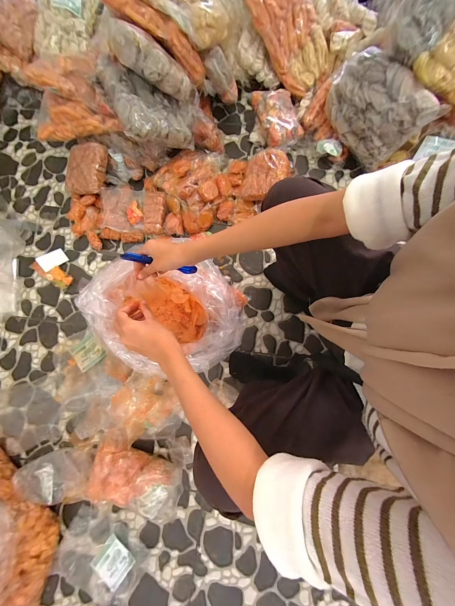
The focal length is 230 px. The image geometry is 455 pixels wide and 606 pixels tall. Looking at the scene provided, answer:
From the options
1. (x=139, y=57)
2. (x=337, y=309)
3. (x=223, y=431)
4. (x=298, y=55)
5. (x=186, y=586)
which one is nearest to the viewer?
(x=223, y=431)

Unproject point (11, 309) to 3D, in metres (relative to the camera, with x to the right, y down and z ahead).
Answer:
(-0.656, 0.018, 0.707)

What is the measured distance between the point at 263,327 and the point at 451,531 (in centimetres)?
57.2

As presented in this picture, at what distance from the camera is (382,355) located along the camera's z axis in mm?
231

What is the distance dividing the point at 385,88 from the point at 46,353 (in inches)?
47.17

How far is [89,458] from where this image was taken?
2.085ft

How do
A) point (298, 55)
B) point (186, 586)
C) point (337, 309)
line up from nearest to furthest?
point (337, 309)
point (186, 586)
point (298, 55)

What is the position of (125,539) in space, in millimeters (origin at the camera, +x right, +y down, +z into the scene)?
(-269, 623, 629)

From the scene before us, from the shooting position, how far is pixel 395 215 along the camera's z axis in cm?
23.5

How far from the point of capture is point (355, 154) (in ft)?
2.286

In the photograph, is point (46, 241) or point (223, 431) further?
point (46, 241)

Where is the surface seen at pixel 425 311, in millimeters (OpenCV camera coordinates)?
(169, 6, 196)

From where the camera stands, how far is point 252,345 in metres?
0.701

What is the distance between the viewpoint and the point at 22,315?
73.8cm

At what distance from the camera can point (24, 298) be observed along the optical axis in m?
0.749

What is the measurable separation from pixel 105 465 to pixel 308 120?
1139 mm

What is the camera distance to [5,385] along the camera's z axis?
2.285 feet

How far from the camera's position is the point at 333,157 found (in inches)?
28.34

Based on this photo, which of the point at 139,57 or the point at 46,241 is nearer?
the point at 139,57

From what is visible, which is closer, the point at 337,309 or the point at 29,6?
the point at 337,309

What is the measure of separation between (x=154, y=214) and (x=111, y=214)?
0.138 metres

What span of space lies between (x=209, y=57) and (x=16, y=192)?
769 millimetres

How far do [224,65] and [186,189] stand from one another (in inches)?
14.19
